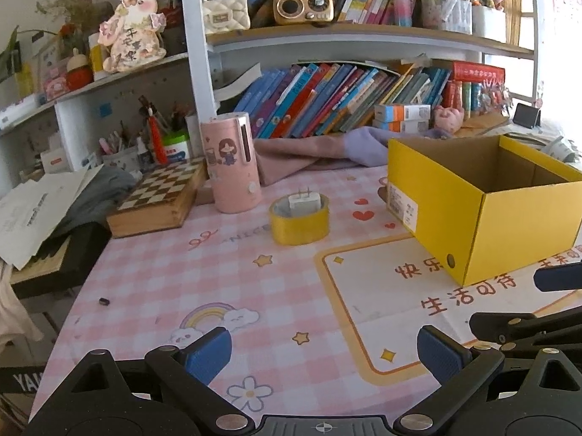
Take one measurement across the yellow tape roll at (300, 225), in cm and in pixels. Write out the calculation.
True size ~ 8.0 cm
Edge pixels: (270, 222), (328, 218)
Size in the image = sqrt((328 - 270)**2 + (222 - 218)**2) = 58 px
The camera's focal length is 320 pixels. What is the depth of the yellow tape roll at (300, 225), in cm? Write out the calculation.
Distance from the camera = focal length * true size / size in the image = 320 * 8.0 / 58 = 44.1 cm
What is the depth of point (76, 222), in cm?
47.2
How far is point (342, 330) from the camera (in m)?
0.303
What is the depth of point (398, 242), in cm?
42.6
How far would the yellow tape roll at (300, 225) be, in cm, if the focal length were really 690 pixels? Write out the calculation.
Distance from the camera = focal length * true size / size in the image = 690 * 8.0 / 58 = 95.2 cm
